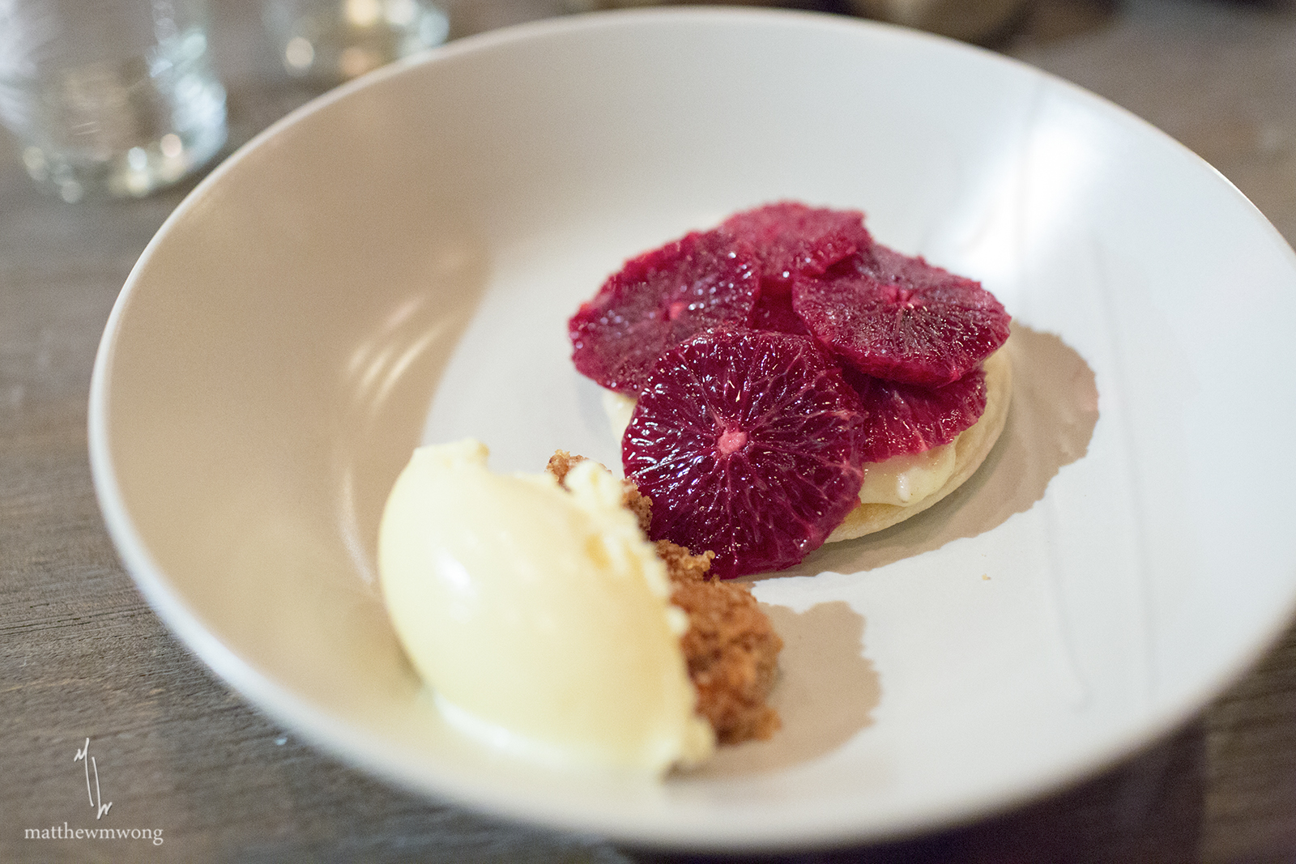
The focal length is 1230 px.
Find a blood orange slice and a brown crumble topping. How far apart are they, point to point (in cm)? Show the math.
Blood orange slice: pixel (745, 447), depth ≈ 25.1 cm
Brown crumble topping: pixel (714, 634), depth ≈ 22.3 cm
Difference in the image plane ≈ 3.4 cm
Depth difference = 25.1 - 22.3 = 2.8 cm
Straight-line distance = sqrt(difference in the image plane^2 + depth difference^2) = sqrt(3.4^2 + 2.8^2) = 4.4 cm
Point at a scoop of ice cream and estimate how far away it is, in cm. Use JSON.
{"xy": [539, 611], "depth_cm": 20.7}
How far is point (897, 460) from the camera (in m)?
0.26
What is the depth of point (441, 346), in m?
0.32
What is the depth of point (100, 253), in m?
0.37
